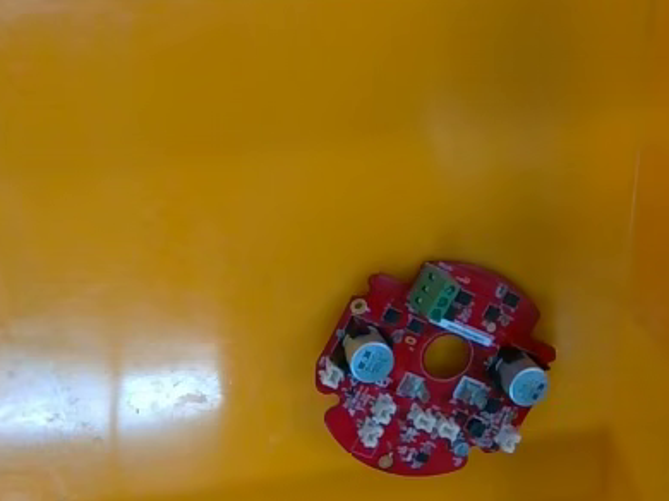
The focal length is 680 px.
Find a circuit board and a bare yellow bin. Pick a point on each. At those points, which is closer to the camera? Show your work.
Circuit board: pixel (385, 402), depth ≈ 25.3 cm
Bare yellow bin: pixel (162, 90), depth ≈ 21.4 cm
Depths: 21.4 < 25.3
Closer: bare yellow bin
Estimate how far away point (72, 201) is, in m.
0.227
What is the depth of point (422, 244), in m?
0.247
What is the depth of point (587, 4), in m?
0.216
